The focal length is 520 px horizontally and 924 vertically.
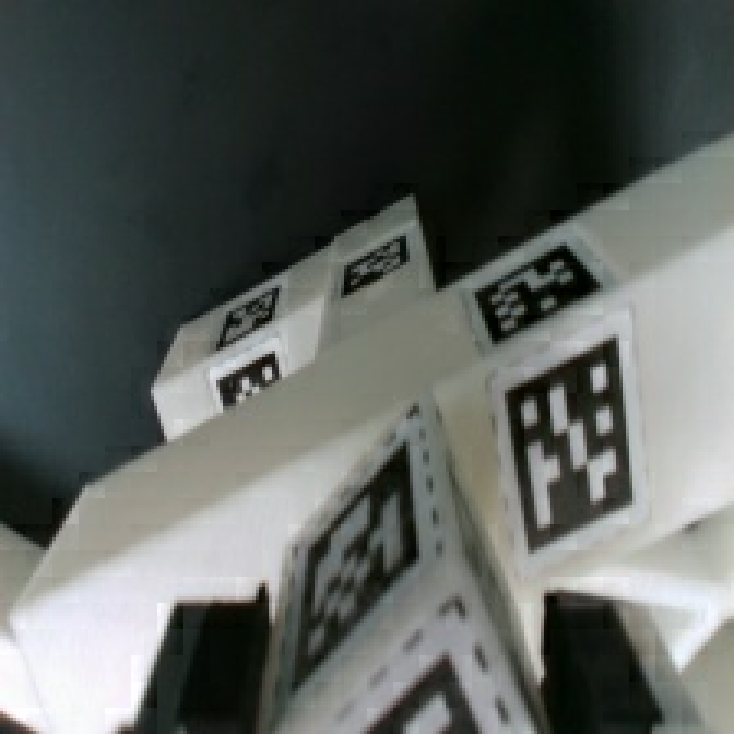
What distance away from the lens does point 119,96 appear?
0.588 ft

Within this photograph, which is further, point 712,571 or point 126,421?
point 126,421

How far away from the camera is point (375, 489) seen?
0.253 feet

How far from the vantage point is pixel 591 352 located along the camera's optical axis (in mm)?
93

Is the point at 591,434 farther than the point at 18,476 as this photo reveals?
No

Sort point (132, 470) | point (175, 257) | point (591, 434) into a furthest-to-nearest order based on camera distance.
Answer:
point (175, 257) → point (132, 470) → point (591, 434)

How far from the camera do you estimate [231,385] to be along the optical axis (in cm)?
16.7

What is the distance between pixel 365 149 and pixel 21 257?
12.8cm

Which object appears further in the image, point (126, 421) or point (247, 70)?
point (126, 421)

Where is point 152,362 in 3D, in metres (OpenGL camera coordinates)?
(-0.084, 0.000, -0.198)

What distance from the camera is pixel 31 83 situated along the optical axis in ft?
0.584

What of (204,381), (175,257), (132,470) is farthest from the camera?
(175,257)

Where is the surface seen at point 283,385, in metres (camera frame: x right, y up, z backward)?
(-0.021, -0.003, -0.120)

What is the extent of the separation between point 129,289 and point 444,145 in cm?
11.9

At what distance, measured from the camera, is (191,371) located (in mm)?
166

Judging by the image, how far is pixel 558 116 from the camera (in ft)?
0.594

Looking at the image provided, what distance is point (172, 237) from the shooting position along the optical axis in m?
0.189

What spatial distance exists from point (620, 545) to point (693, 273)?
0.103 feet

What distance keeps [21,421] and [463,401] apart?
0.617ft

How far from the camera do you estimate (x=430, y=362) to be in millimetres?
101

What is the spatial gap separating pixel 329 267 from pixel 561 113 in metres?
0.086

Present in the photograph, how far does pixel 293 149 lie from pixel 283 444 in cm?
9.5

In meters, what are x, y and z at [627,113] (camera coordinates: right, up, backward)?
(0.089, 0.049, -0.181)
